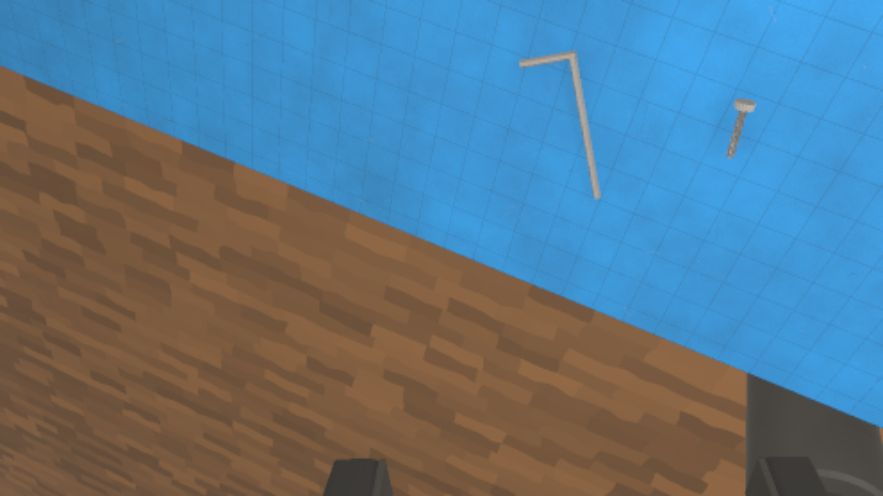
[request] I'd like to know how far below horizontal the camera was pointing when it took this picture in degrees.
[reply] Roughly 51 deg.
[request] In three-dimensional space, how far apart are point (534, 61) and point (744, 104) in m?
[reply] Roughly 0.11 meters.
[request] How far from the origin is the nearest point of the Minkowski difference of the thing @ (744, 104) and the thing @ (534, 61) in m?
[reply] Roughly 0.07 meters.
